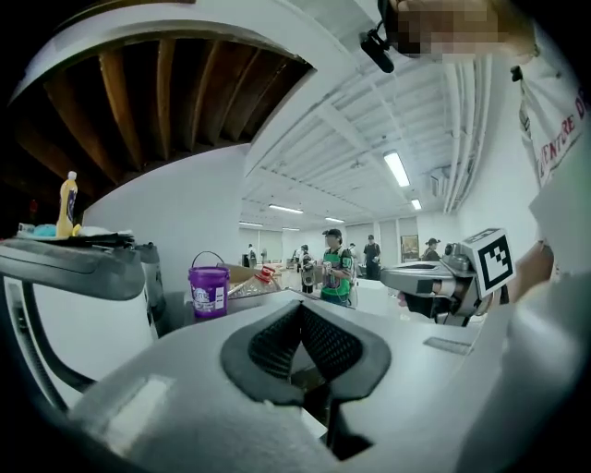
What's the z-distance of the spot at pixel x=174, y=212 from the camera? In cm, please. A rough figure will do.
I'd estimate 114 centimeters.
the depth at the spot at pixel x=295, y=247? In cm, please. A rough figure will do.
553 centimeters, roughly.
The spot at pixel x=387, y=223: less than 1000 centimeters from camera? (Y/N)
Y.
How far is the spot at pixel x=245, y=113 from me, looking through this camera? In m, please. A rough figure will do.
I'd estimate 1.08 meters.
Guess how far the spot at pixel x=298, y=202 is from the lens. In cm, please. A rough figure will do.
Approximately 429 centimeters.
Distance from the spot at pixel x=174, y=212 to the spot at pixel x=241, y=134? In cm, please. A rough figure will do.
That's roughly 125 centimeters.
